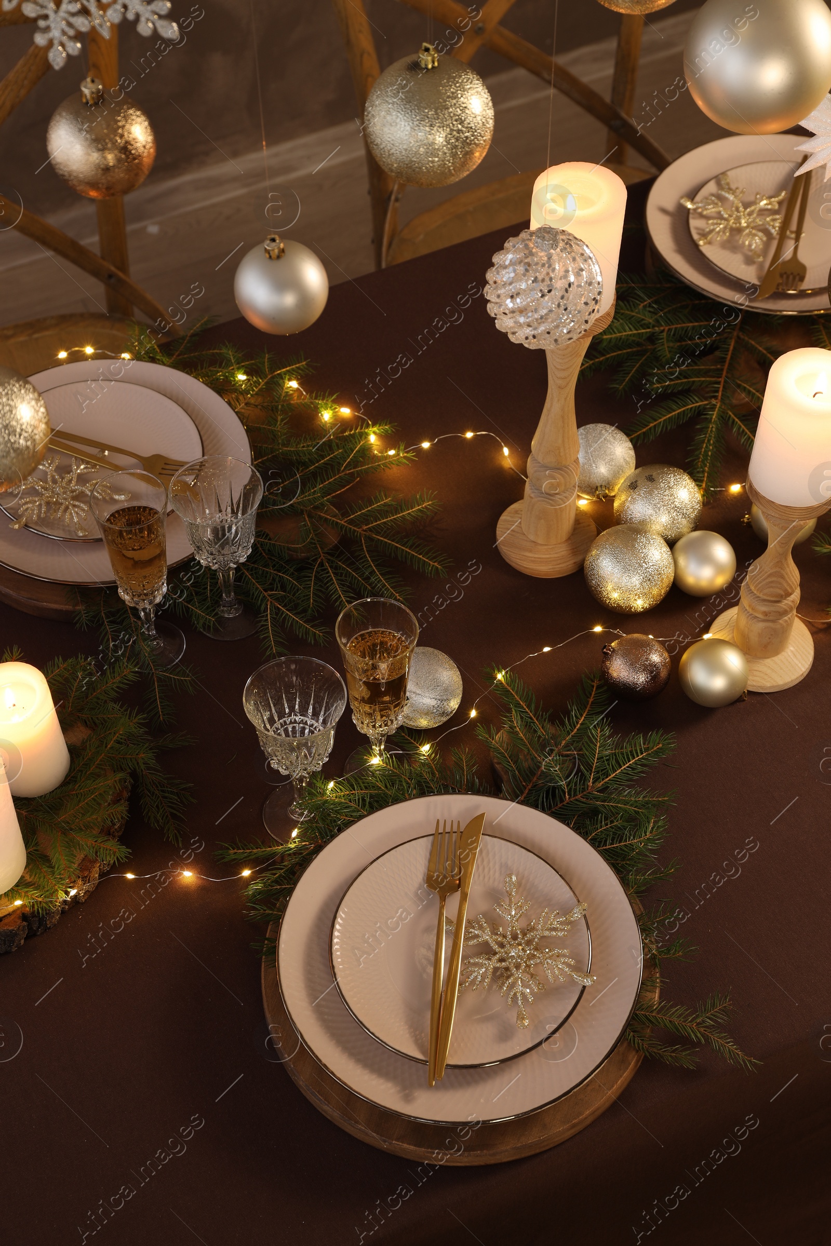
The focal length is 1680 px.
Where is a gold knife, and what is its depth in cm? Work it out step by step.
Pixel: (458, 938)
Endpoints: (439, 1078), (479, 814)
Size in pixels = √((479 - 439)² + (1078 - 814)²) = 267 px
Physical size ≈ 20.0 cm
Distance from the camera = focal length · physical size / size in pixels = 1680 · 20.0 / 267 = 125.8 cm
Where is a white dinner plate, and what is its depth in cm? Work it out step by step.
Pixel: (479, 1082)
Endpoints: (277, 960), (638, 982)
Size in pixels = √((638 - 277)² + (982 - 960)²) = 362 px
Physical size ≈ 26.0 cm
Distance from the camera = focal length · physical size / size in pixels = 1680 · 26.0 / 362 = 120.7 cm
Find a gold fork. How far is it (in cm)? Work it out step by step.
Pixel: (442, 889)
Endpoints: (432, 1085), (445, 821)
Size in pixels = √((445 - 432)² + (1085 - 821)²) = 264 px
Physical size ≈ 19.8 cm
Distance from the camera = focal length · physical size / size in pixels = 1680 · 19.8 / 264 = 126.0 cm
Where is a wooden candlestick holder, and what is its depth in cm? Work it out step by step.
Pixel: (553, 476)
Endpoints: (536, 573), (613, 302)
Size in pixels = √((613 - 536)² + (573 - 302)²) = 282 px
Physical size ≈ 24.9 cm
Distance from the camera = focal length · physical size / size in pixels = 1680 · 24.9 / 282 = 148.3 cm
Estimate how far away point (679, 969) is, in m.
1.268
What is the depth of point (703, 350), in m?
1.676
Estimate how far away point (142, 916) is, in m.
1.307
